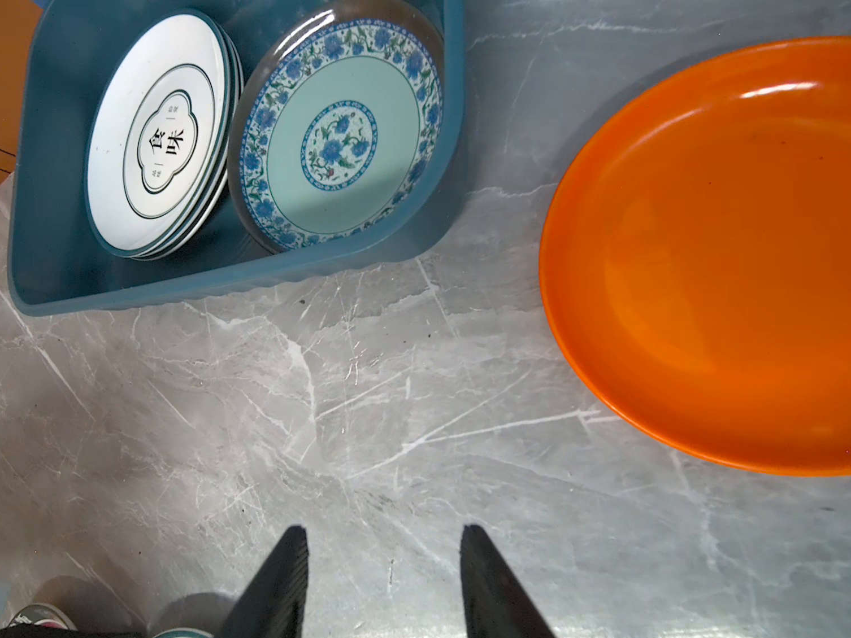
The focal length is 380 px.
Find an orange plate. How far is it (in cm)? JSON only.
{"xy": [733, 253], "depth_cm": 15.3}
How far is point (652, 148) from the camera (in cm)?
16.5
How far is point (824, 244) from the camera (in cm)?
14.1
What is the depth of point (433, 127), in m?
0.204
